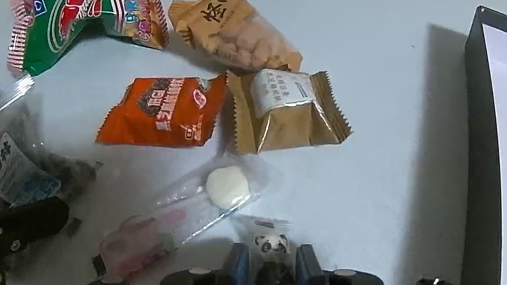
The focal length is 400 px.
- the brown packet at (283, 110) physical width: 5.4 centimeters
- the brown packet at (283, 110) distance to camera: 19.6 centimeters
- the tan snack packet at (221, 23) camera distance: 23.2 centimeters
